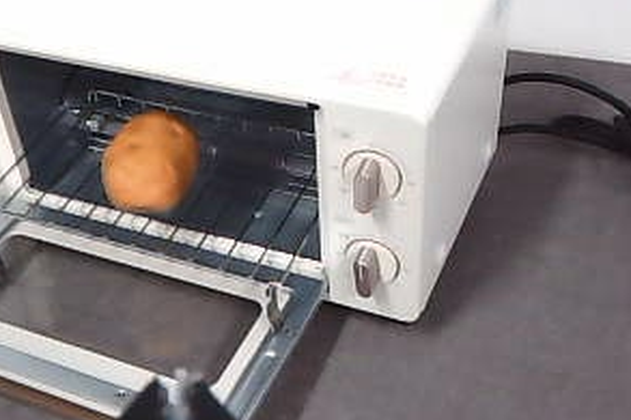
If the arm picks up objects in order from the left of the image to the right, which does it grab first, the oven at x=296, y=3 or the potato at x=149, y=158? the potato
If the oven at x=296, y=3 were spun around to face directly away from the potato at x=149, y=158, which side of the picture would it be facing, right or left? right
